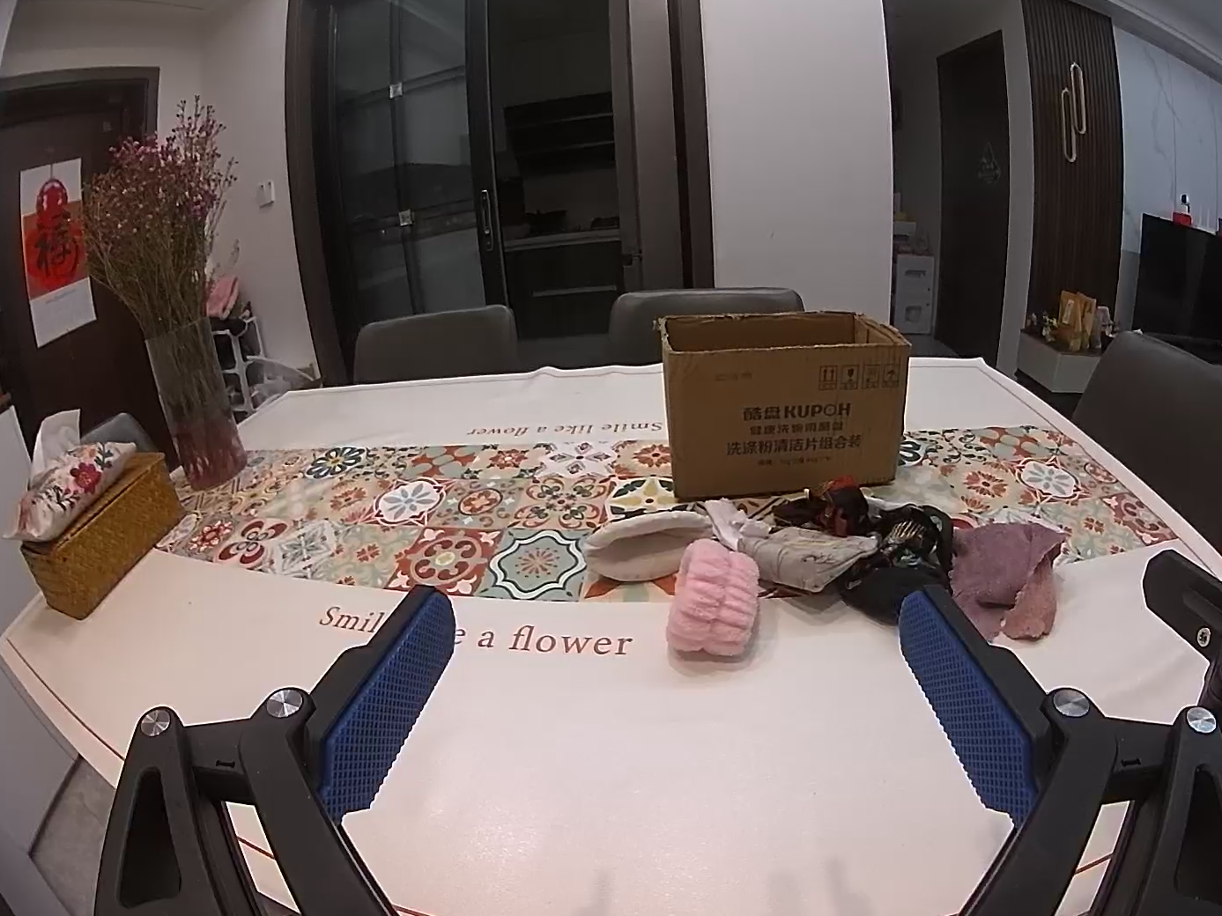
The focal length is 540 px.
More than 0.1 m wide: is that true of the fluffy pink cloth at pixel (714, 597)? no
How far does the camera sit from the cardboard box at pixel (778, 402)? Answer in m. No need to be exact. 0.49 m
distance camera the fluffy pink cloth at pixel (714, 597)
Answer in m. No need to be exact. 0.34 m
